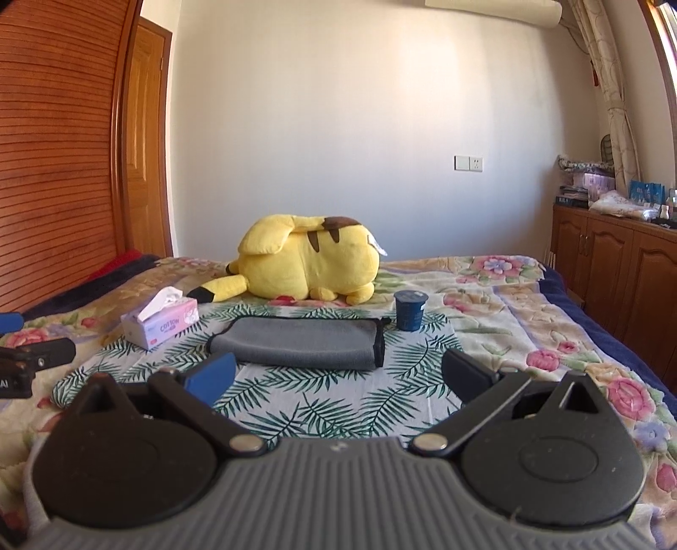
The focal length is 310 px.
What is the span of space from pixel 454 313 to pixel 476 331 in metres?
0.099

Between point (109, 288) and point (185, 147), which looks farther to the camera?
point (185, 147)

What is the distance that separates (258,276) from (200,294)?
0.158 meters

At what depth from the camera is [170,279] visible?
0.901 m

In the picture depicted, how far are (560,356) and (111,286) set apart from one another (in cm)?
115.9

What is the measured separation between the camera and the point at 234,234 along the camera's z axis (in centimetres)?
192.0

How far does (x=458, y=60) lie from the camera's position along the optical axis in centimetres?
141.4

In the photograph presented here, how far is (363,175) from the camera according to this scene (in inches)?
67.15

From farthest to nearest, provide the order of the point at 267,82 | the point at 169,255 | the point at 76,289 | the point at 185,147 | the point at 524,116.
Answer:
the point at 169,255
the point at 185,147
the point at 267,82
the point at 524,116
the point at 76,289

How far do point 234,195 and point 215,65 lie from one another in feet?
3.066

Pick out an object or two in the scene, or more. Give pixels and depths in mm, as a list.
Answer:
- wooden door (146, 148): 1583 mm

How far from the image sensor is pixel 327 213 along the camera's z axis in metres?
1.801

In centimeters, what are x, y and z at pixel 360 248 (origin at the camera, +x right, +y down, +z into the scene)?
(4.9, -7.3, 78.3)

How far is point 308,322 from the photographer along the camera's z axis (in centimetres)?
61.9

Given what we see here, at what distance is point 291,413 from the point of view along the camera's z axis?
1.216ft

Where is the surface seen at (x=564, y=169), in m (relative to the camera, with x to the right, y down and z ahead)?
(1.336, -0.648, 1.440)

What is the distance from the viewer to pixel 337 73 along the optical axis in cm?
154.7

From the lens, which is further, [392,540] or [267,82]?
[267,82]
